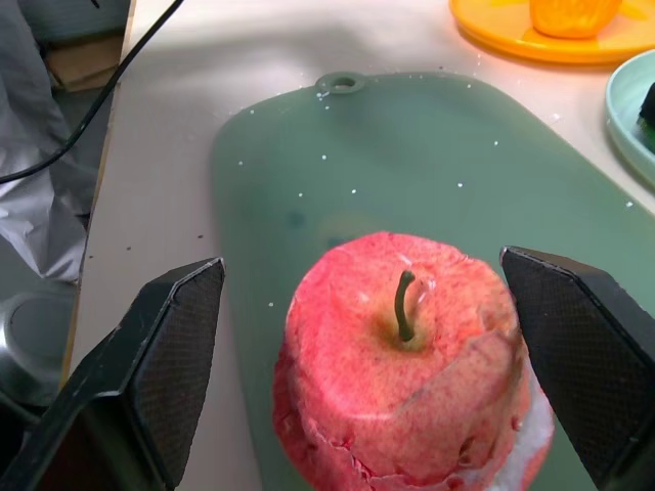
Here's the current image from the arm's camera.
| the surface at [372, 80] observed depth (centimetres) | 30.4 |
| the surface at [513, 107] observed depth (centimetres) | 27.0 |
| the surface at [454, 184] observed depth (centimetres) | 22.1 |
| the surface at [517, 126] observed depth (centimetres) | 25.5 |
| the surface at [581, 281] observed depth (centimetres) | 7.2 |
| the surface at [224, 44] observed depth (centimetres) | 36.5 |
